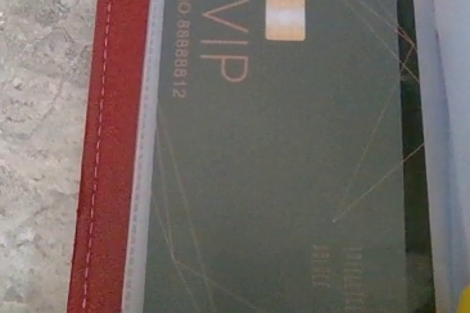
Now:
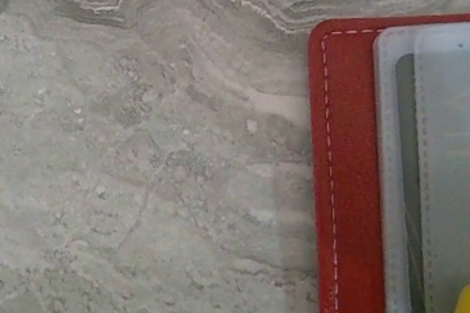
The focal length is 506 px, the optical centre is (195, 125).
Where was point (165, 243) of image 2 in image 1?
[76, 126]
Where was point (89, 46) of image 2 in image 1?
out of view
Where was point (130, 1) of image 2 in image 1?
out of view
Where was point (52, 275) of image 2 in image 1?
out of view
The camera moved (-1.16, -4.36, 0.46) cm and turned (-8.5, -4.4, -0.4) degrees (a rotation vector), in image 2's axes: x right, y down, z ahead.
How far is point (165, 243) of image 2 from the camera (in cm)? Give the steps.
Match in image 1: (76, 126)
Lens distortion: small
With the camera's turn undone = (76, 126) rotated by (8.5, 4.4, 0.4) degrees = (116, 50)
Parallax in y = 50 - 243 = -193 px
Pixels from centre = 50 - 125 = -75 px
Depth = (focal length × move down - pixels from centre × move ahead) / parallax = (506 × (-4.36) - (-75) × 0.46) / (-193) = (-2206.16 - (-34.5)) / (-193) = -2171.66 / (-193) = 11.3 cm
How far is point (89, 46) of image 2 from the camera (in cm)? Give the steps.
Match in image 1: out of view, so can't triangulate
Depth ≈ 12.2 cm
